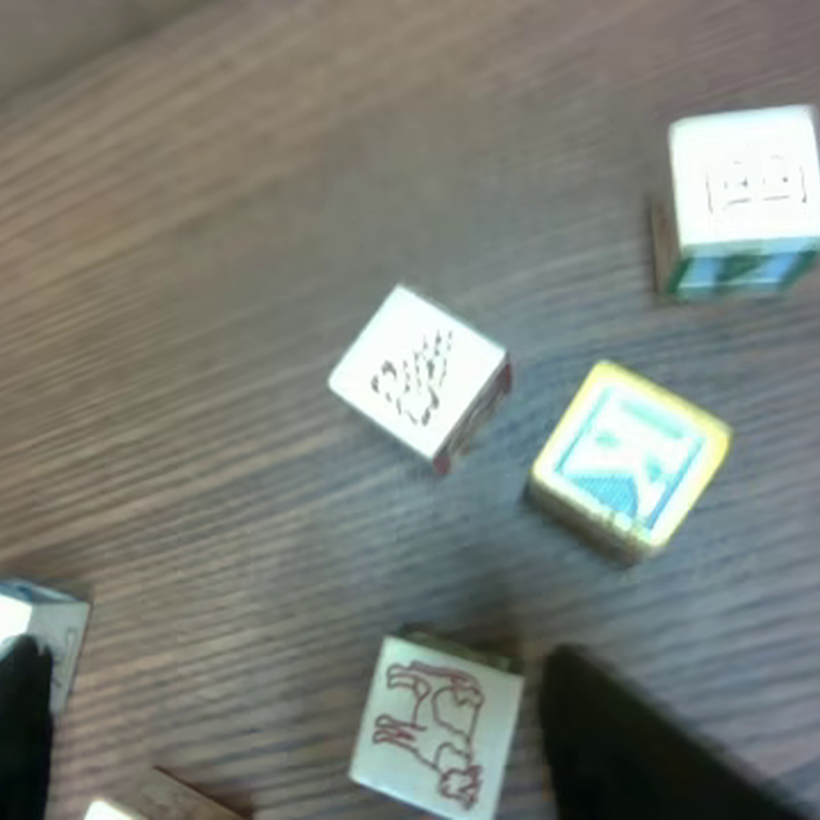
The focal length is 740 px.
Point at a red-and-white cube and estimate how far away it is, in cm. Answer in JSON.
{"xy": [431, 750], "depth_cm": 14.8}
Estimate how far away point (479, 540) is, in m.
0.184
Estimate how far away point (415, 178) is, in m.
0.211
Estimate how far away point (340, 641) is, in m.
0.187
